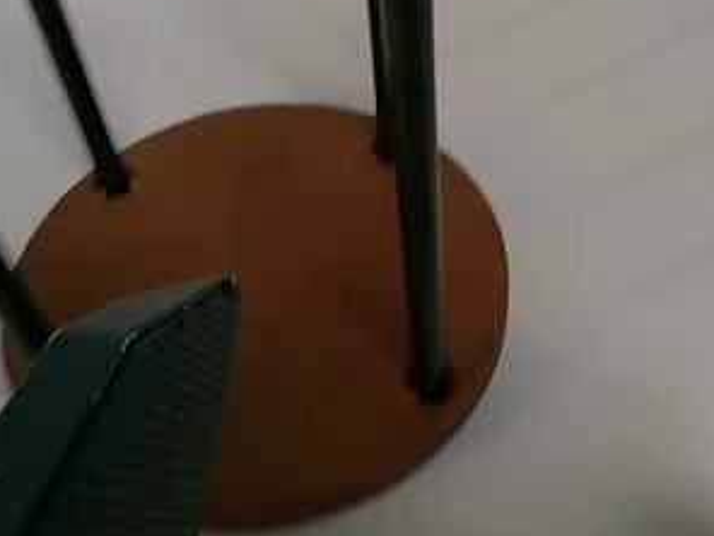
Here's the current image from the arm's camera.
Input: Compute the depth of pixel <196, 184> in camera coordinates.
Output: 22.6 centimeters
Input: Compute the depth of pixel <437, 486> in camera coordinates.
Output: 18.6 centimeters
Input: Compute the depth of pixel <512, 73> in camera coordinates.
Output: 25.1 centimeters
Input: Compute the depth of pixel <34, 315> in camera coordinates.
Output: 15.4 centimeters
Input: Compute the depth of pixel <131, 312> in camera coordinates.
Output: 8.9 centimeters
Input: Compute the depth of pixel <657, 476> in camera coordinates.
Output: 18.0 centimeters
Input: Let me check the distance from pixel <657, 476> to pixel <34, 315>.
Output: 11.6 centimeters
